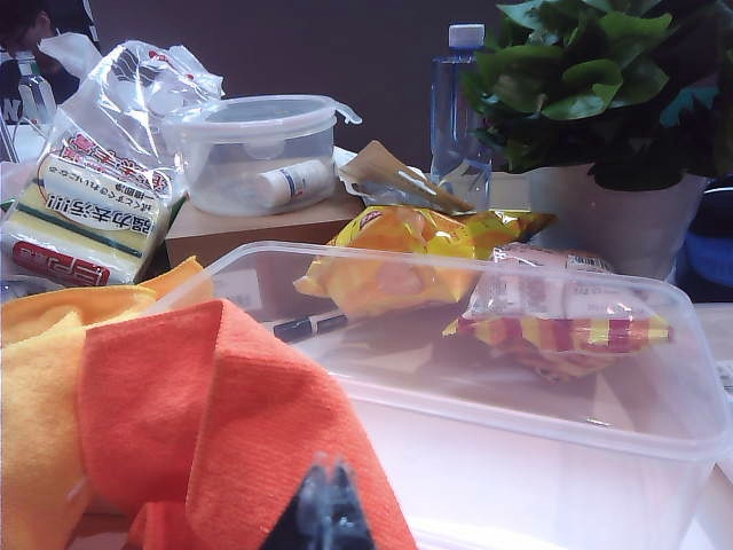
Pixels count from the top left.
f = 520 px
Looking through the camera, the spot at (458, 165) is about 52.4 centimeters away.
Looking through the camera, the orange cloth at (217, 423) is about 17.5 centimeters away.
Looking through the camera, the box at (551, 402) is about 35.3 centimeters away.
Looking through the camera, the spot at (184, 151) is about 46.1 centimeters away.
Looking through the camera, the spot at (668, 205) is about 41.4 centimeters away.
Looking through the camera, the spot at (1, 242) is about 41.0 centimeters away.
